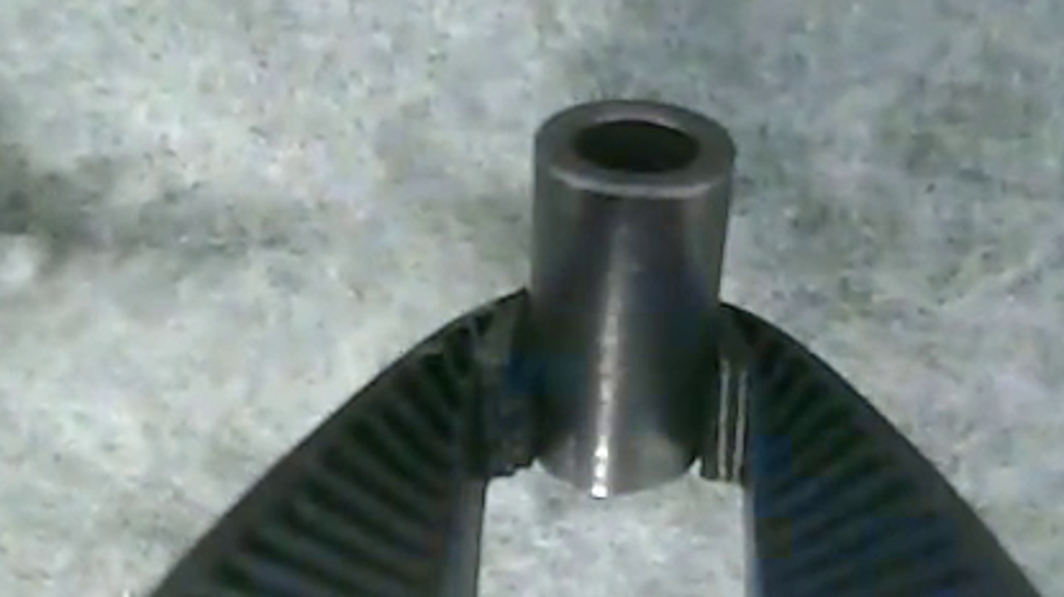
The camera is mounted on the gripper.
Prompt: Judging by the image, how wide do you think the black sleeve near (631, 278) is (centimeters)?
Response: Looks like 1.9 cm.

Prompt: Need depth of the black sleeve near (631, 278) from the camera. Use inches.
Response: Looks like 4.2 in.

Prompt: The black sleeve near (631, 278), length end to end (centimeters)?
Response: It comes to about 3.9 cm.

